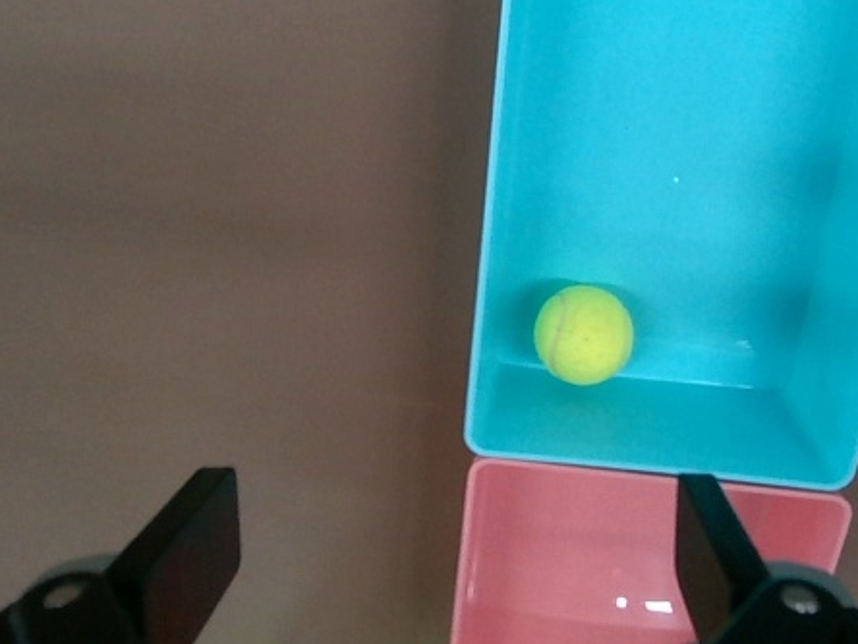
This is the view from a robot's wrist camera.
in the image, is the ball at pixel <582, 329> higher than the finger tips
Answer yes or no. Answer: Yes.
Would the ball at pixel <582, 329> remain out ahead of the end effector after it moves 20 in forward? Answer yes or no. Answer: No
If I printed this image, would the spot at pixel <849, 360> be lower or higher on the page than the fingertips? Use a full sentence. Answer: The spot at pixel <849, 360> is higher in the image.
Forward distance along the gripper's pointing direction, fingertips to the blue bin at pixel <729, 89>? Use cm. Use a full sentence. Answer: The forward distance from the fingertips along the tool axis to the blue bin at pixel <729, 89> is 33.4 cm.
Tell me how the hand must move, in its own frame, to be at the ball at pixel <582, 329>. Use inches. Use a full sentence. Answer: Using the gripper's own axes, the move from the fingertips to the ball at pixel <582, 329> is 2.3 in right, 1.9 in down and 12.3 in forward.
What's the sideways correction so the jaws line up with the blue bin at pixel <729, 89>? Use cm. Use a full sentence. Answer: The left/right displacement of the blue bin at pixel <729, 89> relative to the tool tip is 15.4 cm right.
